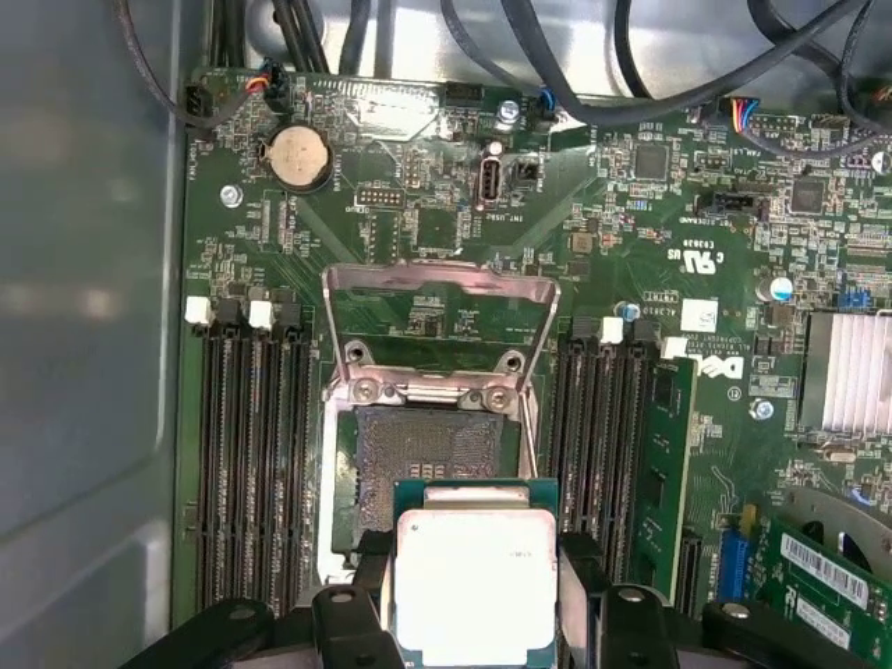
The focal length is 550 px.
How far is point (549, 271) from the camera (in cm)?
19.8
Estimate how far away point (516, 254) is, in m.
0.198
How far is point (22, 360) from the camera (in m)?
0.125
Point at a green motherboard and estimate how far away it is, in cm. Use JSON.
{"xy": [549, 230], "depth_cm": 19.8}
